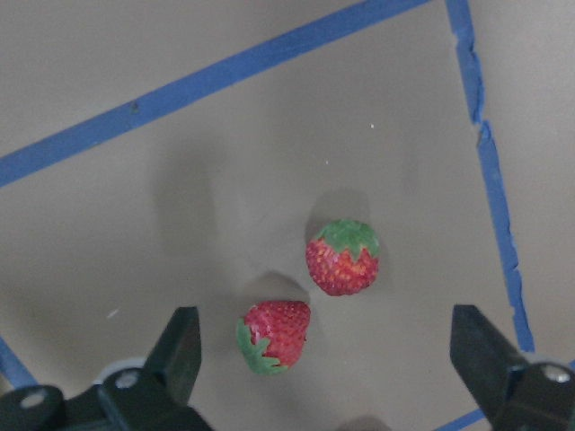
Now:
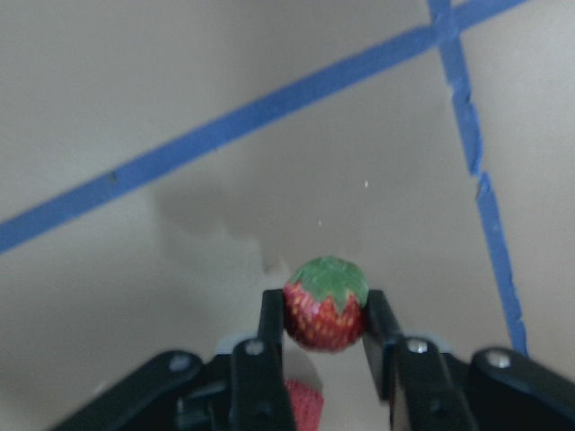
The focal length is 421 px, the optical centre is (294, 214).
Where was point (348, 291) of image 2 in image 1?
[361, 245]
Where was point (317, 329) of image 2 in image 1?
[337, 274]
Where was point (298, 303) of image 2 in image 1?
[321, 254]
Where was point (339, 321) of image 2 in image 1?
[354, 268]
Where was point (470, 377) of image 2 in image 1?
on the gripper
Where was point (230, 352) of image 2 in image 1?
on the gripper
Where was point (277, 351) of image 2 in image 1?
on the gripper
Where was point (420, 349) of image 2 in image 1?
on the gripper
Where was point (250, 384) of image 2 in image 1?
on the gripper
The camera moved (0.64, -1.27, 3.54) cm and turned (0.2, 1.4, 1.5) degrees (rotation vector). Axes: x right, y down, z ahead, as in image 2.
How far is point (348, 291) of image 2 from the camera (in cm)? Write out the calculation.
Match in image 1: (361, 245)
Lens distortion: small
Without the rotation = (361, 245) rotated by (-0.2, -1.4, -1.5) degrees = (351, 245)
Disparity in y = 245 − 291 = -46 px
Pixels from centre = 245 − 214 = 31 px
Depth = (focal length × move down − pixels from centre × move ahead) ÷ disparity = (421 × (-1.27) − 31 × 3.54) ÷ (-46) = (-534.67 − 109.74) ÷ (-46) = -644.41 ÷ (-46) = 14.0 cm
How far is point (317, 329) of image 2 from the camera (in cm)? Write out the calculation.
Match in image 1: (337, 274)
Lens distortion: small
Without the rotation = (337, 274) rotated by (-0.2, -1.4, -1.5) degrees = (328, 274)
Disparity in y = 274 − 329 = -55 px
Pixels from centre = 274 − 214 = 60 px
Depth = (focal length × move down − pixels from centre × move ahead) ÷ disparity = (421 × (-1.27) − 60 × 3.54) ÷ (-55) = (-534.67 − 212.4) ÷ (-55) = -747.07 ÷ (-55) = 13.6 cm
